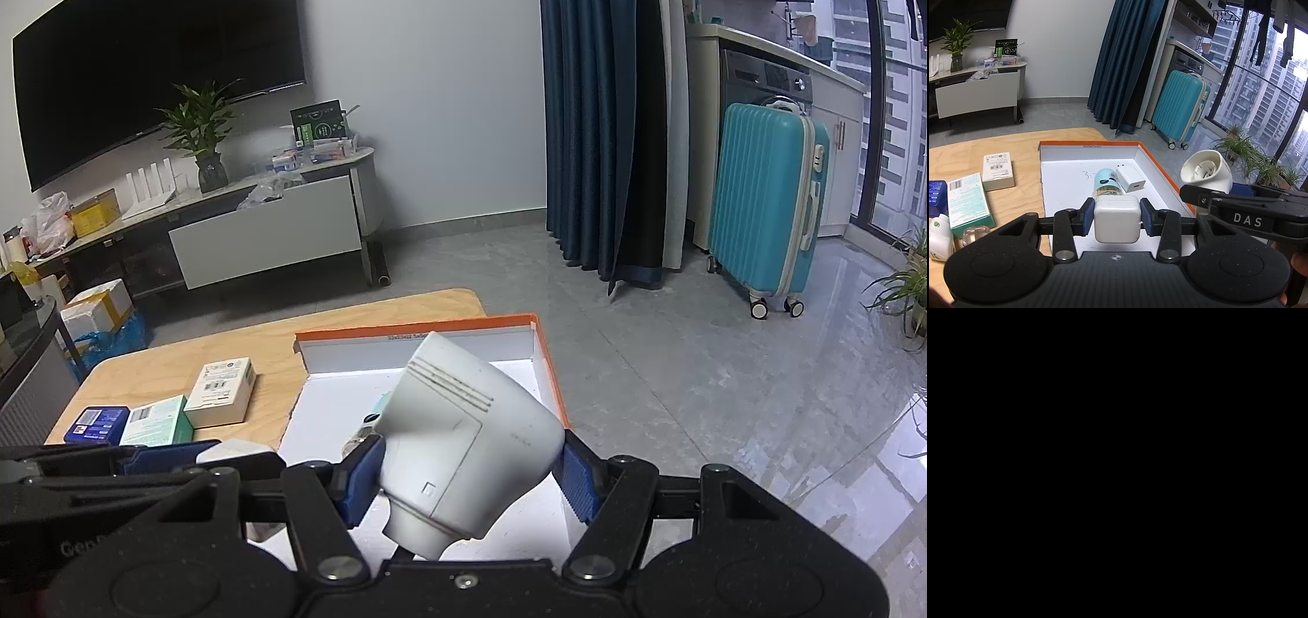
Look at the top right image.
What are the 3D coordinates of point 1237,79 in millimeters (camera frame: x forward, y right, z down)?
(2024, 1806, -1263)

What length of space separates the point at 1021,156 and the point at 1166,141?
1372 millimetres

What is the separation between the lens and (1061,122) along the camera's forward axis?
1362 millimetres

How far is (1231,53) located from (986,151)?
3026 millimetres

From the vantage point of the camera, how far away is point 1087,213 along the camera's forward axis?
0.115 m

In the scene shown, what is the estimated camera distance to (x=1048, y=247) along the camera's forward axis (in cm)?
21.2

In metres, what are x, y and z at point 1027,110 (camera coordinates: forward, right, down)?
(1.405, -0.828, -0.479)

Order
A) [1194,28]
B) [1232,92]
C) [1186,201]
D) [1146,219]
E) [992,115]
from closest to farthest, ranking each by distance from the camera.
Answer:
[1146,219], [1186,201], [992,115], [1194,28], [1232,92]

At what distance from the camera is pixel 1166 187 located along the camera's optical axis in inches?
13.26

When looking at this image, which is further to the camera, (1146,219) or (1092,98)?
(1092,98)

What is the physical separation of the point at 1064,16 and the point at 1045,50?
0.365 m

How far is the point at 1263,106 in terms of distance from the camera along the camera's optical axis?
1.860 m

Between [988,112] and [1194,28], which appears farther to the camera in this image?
[1194,28]

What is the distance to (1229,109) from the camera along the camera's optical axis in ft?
7.446

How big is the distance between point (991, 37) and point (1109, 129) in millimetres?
1336

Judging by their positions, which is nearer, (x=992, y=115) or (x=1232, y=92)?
(x=992, y=115)

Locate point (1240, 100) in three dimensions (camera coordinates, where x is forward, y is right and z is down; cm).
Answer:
(210.4, 185.8, -94.4)

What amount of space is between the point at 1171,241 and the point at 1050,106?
1.761 metres

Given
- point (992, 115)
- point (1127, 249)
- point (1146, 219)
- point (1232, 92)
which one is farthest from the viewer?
point (1232, 92)

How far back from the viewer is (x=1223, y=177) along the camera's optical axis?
0.157 meters

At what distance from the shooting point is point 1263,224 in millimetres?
77

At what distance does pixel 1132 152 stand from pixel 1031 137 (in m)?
0.261

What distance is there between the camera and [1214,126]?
2.377 metres
